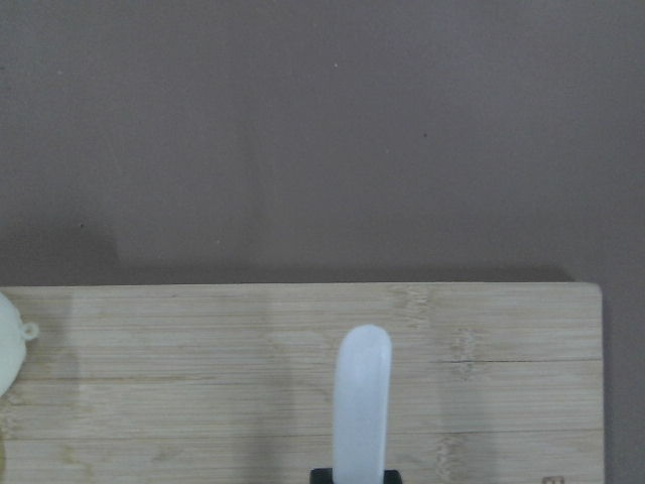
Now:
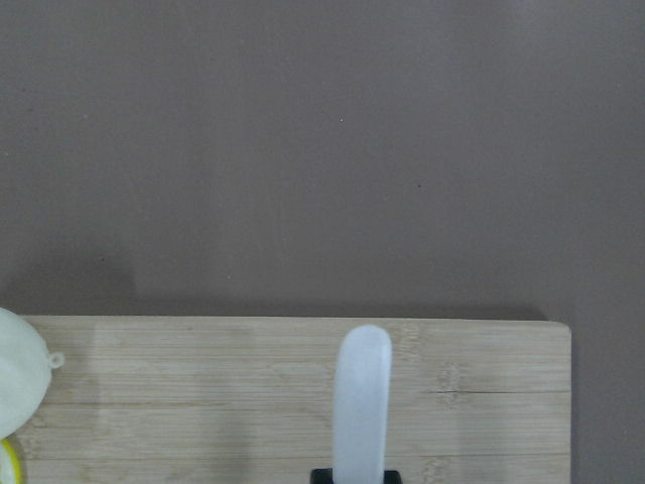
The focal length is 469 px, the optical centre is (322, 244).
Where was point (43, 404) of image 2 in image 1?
[20, 380]
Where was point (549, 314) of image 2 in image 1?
[576, 274]
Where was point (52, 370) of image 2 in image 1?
[27, 342]
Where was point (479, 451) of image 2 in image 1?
[499, 427]
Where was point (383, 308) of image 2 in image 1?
[388, 271]
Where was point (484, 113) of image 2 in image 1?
[496, 52]
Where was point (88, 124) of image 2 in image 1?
[62, 81]
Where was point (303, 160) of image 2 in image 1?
[295, 112]
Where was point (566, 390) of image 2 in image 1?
[598, 358]
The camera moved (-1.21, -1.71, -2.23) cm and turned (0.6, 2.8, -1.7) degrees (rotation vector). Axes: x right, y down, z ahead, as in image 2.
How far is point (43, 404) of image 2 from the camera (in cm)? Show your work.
In image 1: (20, 380)
Lens distortion: small
Without the rotation = (20, 380) rotated by (-0.6, -2.8, 1.7) degrees = (-19, 380)
Disparity in x = -19 − 43 = -62 px
Pixels from centre = -19 − 322 = -341 px
Depth = (focal length × move right − pixels from centre × move ahead) / disparity = (469 × (-1.21) − (-341) × (-2.23)) / (-62) = (-567.49 − 760.43) / (-62) = -1327.92 / (-62) = 21.4 cm
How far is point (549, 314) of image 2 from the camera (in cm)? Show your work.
In image 1: (576, 274)
Lens distortion: small
Without the rotation = (576, 274) rotated by (-0.6, -2.8, 1.7) degrees = (546, 285)
Disparity in y = 285 − 314 = -29 px
Pixels from centre = 285 − 244 = 41 px
Depth = (focal length × move down − pixels from centre × move ahead) / disparity = (469 × (-1.71) − 41 × (-2.23)) / (-29) = (-801.99 − (-91.43)) / (-29) = -710.56 / (-29) = 24.5 cm
